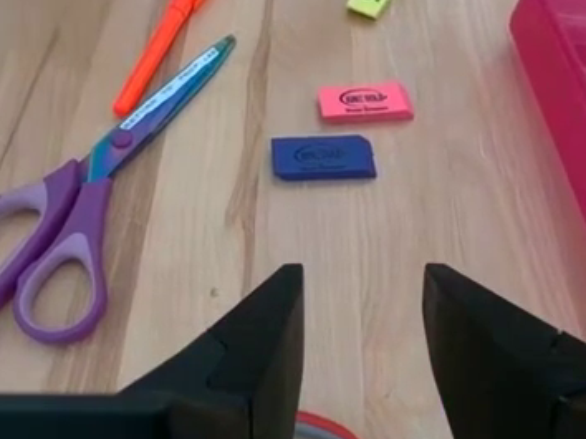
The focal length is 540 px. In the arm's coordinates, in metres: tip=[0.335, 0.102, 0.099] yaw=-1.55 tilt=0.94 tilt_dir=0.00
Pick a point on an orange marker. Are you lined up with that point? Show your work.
Orange marker: pixel (164, 27)
Spot straight below the gripper: (327, 404)
Offset right in the picture: about -0.089 m
Offset up in the picture: about 0.192 m
Picture right, in the arm's axes = (cos(yaw), sin(yaw)) = (cos(-1.55), sin(-1.55)) = (0.021, -1.000)
Picture up, in the arm's axes = (-sin(yaw), cos(yaw)) = (1.000, 0.021)
Move = offset right * picture right + offset up * picture up = -0.089 * (0.021, -1.000) + 0.192 * (1.000, 0.021) = (0.190, 0.093) m
Target = tip + move = (0.335, 0.102) + (0.190, 0.093) = (0.525, 0.195) m
Length of the move = sqrt(0.190^2 + 0.093^2) = 0.212 m
Lined up (within 0.02 m)? 0.212 >= 0.02, so no
